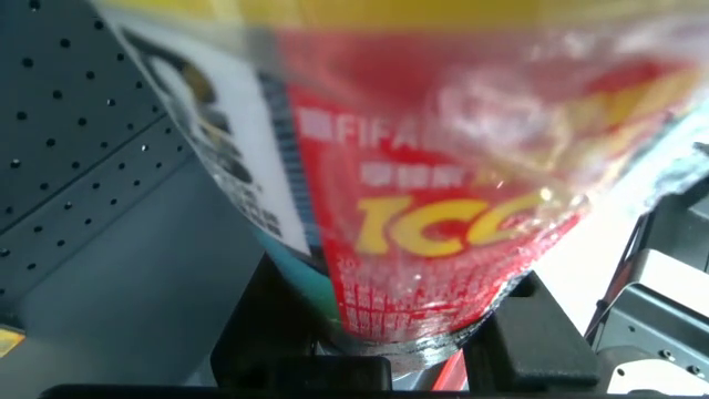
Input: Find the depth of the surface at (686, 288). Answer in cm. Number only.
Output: 37.8
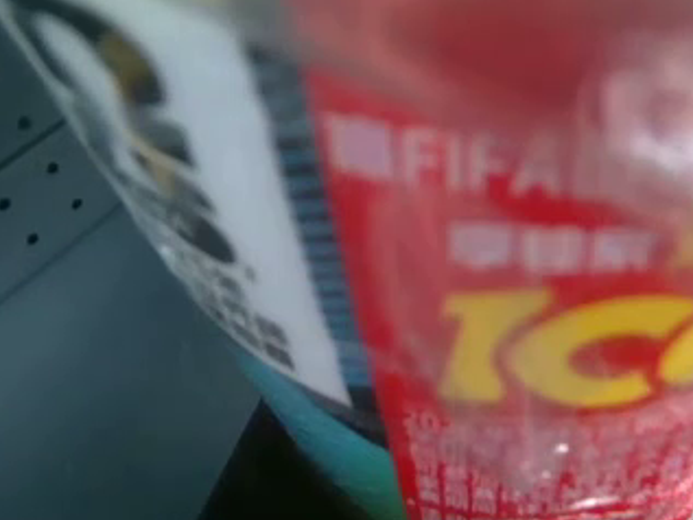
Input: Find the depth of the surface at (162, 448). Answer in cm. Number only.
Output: 28.2
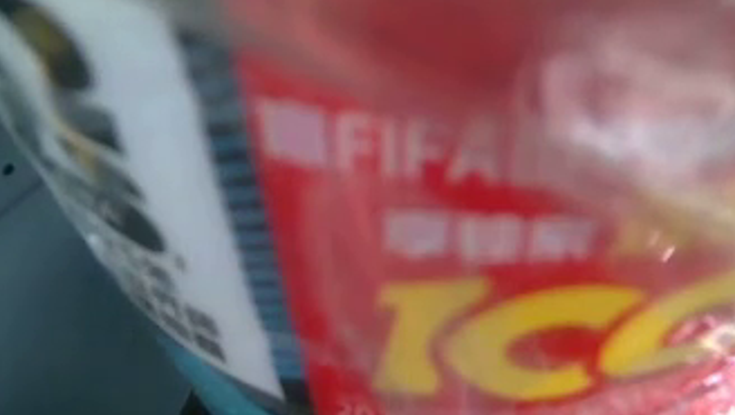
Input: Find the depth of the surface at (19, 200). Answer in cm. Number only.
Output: 33.1
